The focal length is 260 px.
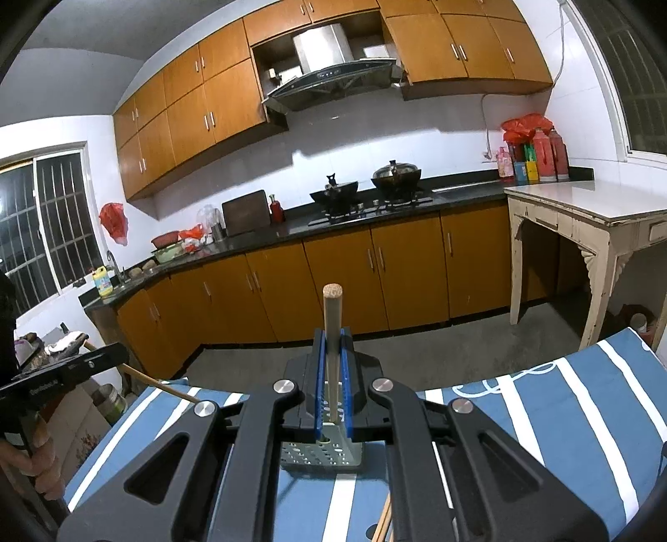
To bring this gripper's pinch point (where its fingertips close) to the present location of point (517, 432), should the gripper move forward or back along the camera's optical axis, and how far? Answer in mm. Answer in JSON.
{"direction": "forward", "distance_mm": 112}

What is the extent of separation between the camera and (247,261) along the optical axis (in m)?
1.521

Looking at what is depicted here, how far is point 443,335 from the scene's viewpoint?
1.411m

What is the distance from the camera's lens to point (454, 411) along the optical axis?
0.199 feet

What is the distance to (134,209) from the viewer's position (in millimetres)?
1913

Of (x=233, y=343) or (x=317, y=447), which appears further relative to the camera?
(x=233, y=343)

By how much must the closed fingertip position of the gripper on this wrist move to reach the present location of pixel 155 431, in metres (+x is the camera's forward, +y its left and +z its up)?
(0.246, 0.386, -0.312)

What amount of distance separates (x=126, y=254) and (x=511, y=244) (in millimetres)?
2958

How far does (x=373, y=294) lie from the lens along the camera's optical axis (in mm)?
1469

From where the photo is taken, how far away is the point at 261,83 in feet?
4.320

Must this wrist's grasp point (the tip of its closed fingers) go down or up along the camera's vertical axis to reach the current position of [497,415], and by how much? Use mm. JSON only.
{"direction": "down", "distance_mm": 183}

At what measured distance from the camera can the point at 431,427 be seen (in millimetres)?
62

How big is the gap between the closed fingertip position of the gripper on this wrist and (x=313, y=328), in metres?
1.550

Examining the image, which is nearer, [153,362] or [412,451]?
[412,451]

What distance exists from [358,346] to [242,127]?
1597 mm

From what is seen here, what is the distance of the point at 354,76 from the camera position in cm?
119.9

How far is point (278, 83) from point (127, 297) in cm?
187.9

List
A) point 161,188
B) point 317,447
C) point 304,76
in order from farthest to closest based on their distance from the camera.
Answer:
point 161,188 → point 304,76 → point 317,447

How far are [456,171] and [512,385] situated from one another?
1.681 meters

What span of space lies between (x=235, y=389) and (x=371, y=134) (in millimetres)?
1943

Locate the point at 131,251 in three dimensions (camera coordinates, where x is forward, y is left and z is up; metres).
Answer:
(1.860, 1.879, 0.180)

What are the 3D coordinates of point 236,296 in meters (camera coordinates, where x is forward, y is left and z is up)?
(1.638, 0.644, -0.169)

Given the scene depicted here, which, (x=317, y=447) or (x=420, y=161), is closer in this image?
(x=317, y=447)

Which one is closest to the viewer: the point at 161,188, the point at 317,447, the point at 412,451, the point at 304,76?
the point at 412,451

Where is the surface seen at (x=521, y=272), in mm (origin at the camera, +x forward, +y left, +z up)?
(1139, -1034, -6)

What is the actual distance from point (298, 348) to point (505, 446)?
69.54 inches

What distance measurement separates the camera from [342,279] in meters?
1.461
